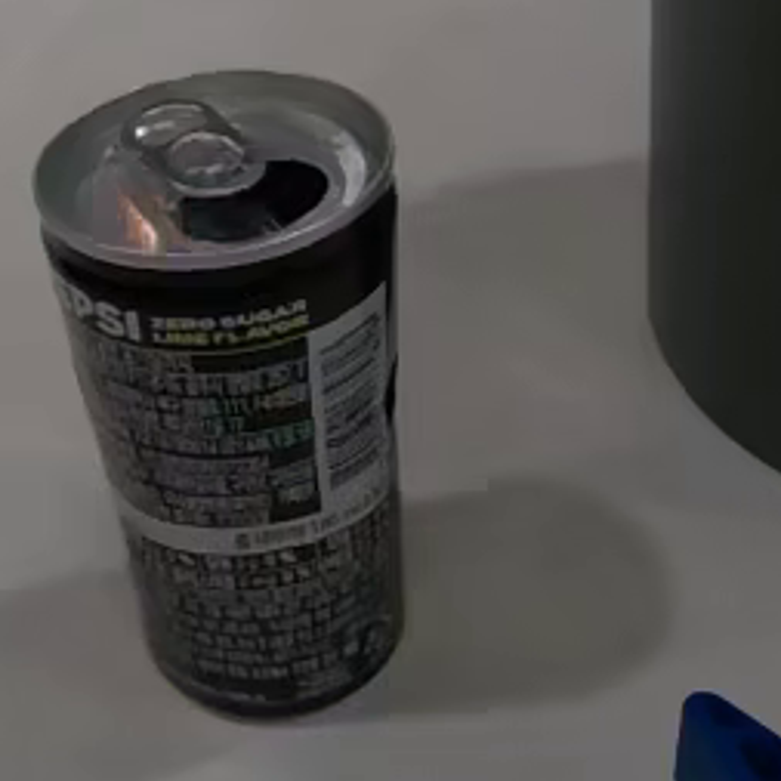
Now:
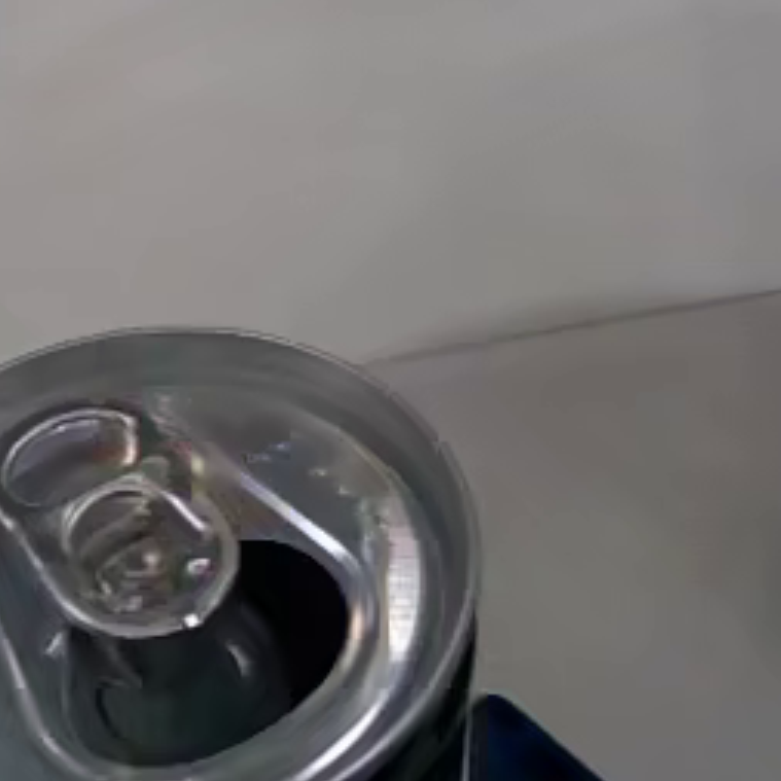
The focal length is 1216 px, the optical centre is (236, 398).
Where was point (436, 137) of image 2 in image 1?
[375, 66]
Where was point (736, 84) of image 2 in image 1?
[608, 20]
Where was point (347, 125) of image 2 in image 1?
[304, 61]
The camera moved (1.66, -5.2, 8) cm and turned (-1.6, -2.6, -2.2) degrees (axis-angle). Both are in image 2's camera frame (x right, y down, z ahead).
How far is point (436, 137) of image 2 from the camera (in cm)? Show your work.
Match in image 1: (375, 66)
Lens distortion: small
Without the rotation = (375, 66) rotated by (1.6, 2.6, 2.2) degrees = (446, 34)
Disparity in y = 34 − 137 = -103 px
Pixels from centre = 34 − 398 = -364 px
Depth = (focal length × move down − pixels from centre × move ahead) ÷ disparity = (1216 × (-5.2) − (-364) × 8) ÷ (-103) = (-6323.2 − (-2912)) ÷ (-103) = -3411.2 ÷ (-103) = 33.1 cm
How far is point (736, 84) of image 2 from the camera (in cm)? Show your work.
Match in image 1: (608, 20)
Lens distortion: small
Without the rotation = (608, 20) rotated by (1.6, 2.6, 2.2) degrees = (688, -8)
Disparity in y = -8 − 84 = -92 px
Pixels from centre = -8 − 398 = -406 px
Depth = (focal length × move down − pixels from centre × move ahead) ÷ disparity = (1216 × (-5.2) − (-406) × 8) ÷ (-92) = (-6323.2 − (-3248)) ÷ (-92) = -3075.2 ÷ (-92) = 33.4 cm
